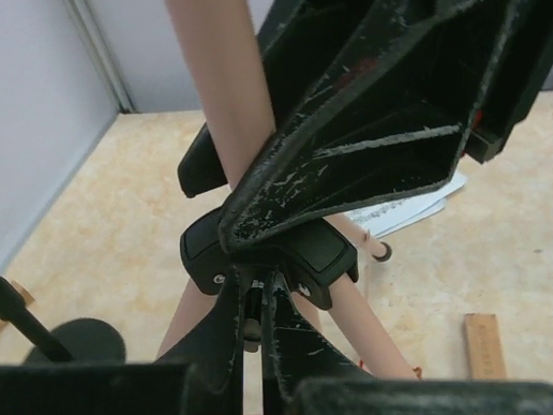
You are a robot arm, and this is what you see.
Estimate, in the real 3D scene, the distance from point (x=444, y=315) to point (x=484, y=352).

Straight line: 53mm.

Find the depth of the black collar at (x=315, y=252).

Roughly 149mm.

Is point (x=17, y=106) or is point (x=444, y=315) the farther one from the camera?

Point (x=17, y=106) is deeper.

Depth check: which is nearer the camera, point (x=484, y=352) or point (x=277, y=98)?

Point (x=277, y=98) is nearer the lens.

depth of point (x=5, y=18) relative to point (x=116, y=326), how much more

Point (x=5, y=18) is farther by 141mm.

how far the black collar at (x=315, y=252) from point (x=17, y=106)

My estimate is 646mm.

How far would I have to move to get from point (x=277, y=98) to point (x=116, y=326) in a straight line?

approx 410mm

